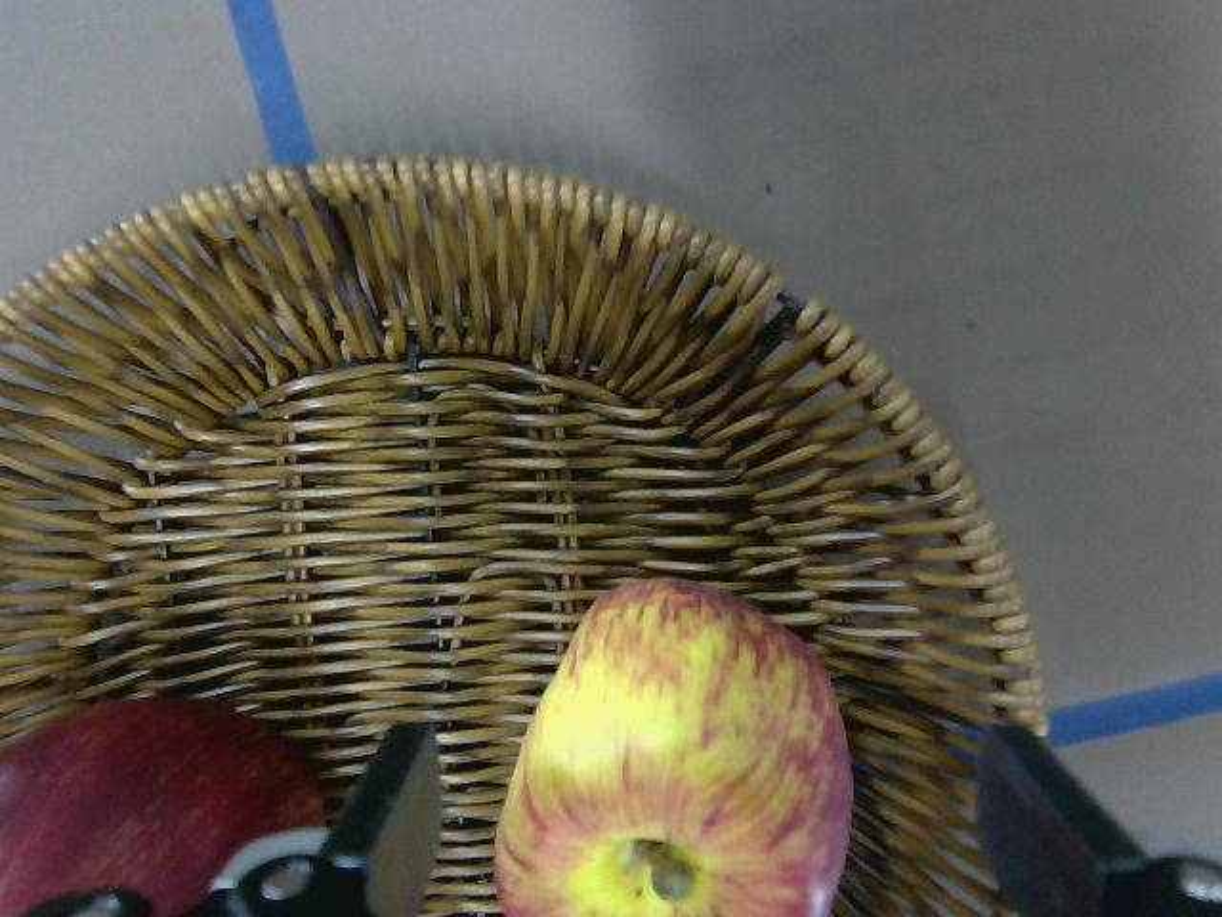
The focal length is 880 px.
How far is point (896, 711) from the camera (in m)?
0.196
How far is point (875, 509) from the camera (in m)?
0.188
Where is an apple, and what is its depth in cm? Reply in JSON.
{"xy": [669, 763], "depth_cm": 14.1}
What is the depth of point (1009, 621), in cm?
17.9
